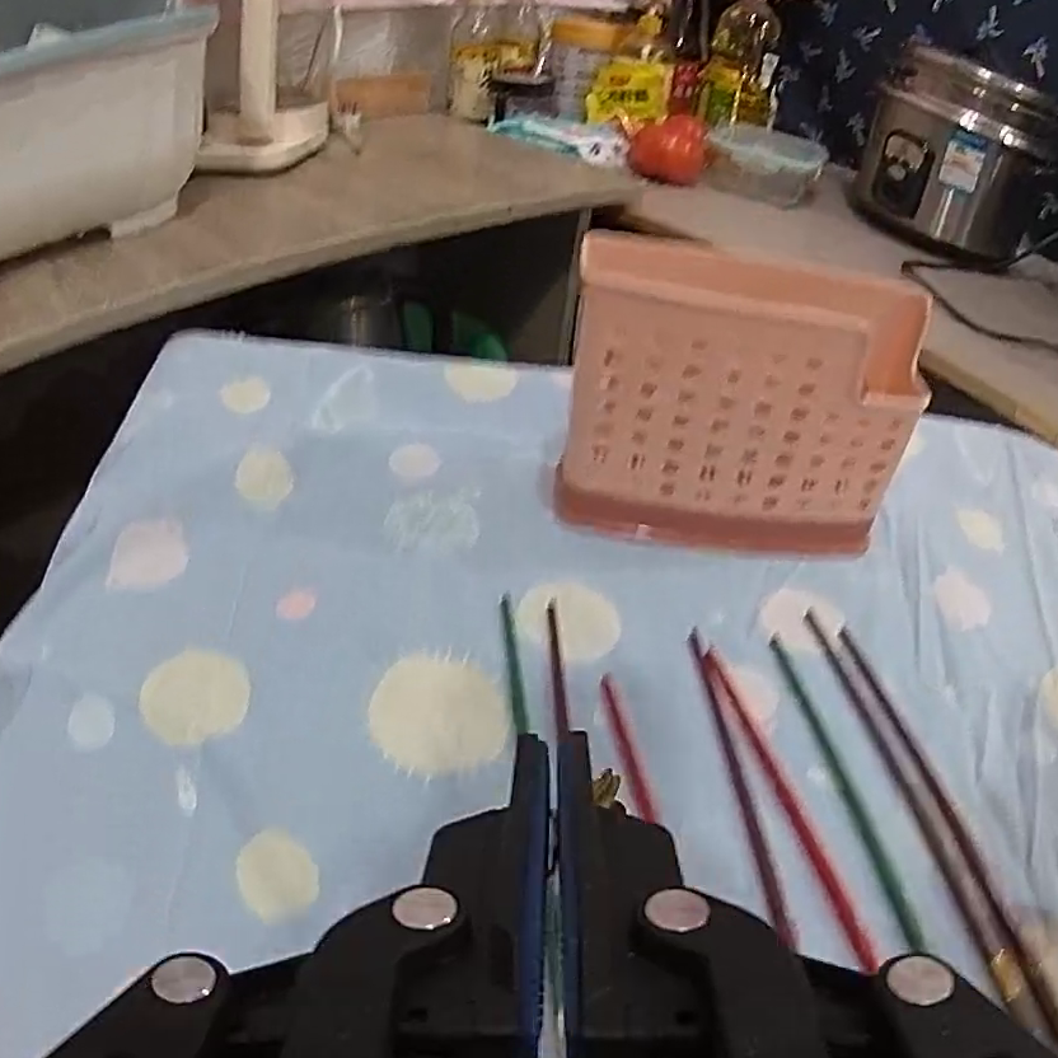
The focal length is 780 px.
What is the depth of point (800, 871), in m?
0.288
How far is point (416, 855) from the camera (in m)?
0.279
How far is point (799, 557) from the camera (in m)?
0.431
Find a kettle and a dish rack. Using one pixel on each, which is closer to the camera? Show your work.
Kettle: at (274, 50), depth: about 62.3 cm
Dish rack: at (747, 399), depth: about 36.8 cm
Compare the depths: 36.8 < 62.3
Answer: dish rack
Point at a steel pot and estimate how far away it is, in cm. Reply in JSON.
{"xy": [967, 141], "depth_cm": 75.1}
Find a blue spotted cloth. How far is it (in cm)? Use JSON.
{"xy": [246, 692], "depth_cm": 32.1}
